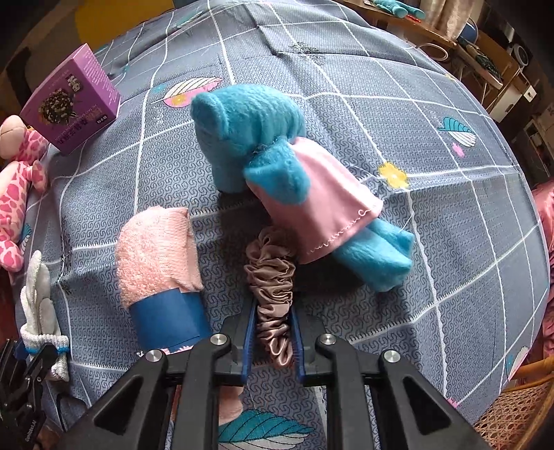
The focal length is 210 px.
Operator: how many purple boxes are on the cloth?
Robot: just one
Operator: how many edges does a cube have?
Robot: 12 edges
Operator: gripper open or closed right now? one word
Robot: Open
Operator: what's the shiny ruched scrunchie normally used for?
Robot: It's used for tying back hair.
Operator: how far away is pixel [349, 90] from the satin scrunchie seen at [272, 294]
A rough figure will do. Write numbers in words.
Robot: two hundred seventeen millimetres
